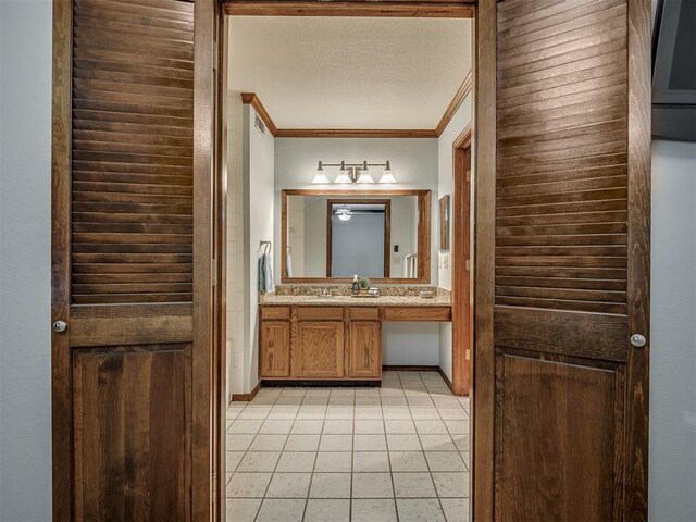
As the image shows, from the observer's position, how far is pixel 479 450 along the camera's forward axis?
1.51m

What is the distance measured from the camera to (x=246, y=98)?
351cm

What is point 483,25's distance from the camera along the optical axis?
4.89ft

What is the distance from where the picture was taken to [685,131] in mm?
1293

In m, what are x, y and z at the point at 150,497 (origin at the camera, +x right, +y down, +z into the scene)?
(-0.67, 0.80, 1.46)

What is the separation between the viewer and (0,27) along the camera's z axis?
1.38 metres

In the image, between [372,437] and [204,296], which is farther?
[372,437]

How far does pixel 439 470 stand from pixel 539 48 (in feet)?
6.93

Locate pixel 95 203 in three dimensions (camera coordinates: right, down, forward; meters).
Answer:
(-0.84, -0.19, 1.42)

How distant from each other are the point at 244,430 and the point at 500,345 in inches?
84.5

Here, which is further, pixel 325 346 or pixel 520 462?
pixel 325 346

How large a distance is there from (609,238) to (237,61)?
259 centimetres

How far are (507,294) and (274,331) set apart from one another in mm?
2733

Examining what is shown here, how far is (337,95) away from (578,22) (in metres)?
2.37

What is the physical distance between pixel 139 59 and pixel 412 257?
3.45m

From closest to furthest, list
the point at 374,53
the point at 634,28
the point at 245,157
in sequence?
1. the point at 634,28
2. the point at 374,53
3. the point at 245,157

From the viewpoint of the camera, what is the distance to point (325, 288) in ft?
14.8

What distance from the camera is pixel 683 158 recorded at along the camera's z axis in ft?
4.27

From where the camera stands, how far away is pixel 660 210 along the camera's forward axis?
1.31 meters

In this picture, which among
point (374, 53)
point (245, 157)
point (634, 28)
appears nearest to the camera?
point (634, 28)

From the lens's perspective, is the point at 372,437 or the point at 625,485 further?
the point at 372,437

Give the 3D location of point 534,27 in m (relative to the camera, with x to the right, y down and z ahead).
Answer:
(0.61, -0.77, 1.42)

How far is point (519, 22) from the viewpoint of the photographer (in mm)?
1444
